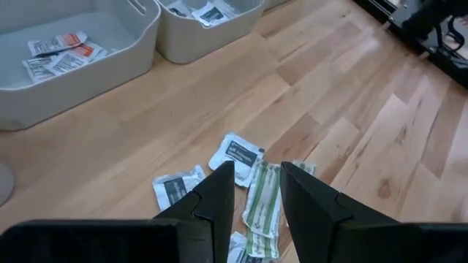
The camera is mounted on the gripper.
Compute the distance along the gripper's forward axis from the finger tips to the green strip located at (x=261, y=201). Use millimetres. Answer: 125
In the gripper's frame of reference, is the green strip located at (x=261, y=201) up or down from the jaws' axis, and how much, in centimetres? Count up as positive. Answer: -10.5
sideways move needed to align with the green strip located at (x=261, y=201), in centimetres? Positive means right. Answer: 1.8
